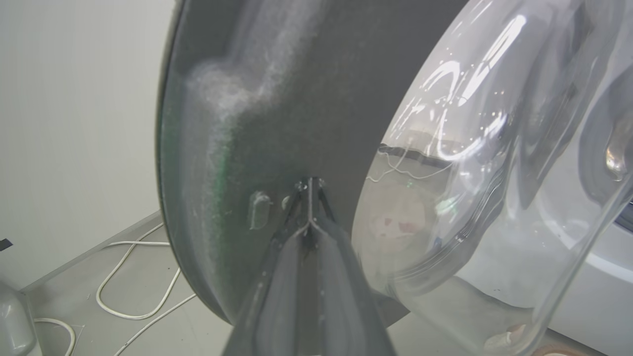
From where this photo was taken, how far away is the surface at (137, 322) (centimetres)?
66.6
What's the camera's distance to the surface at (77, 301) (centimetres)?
71.8
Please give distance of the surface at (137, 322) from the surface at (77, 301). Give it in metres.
0.247
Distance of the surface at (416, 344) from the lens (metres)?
0.517
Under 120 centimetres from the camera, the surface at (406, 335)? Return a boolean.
True
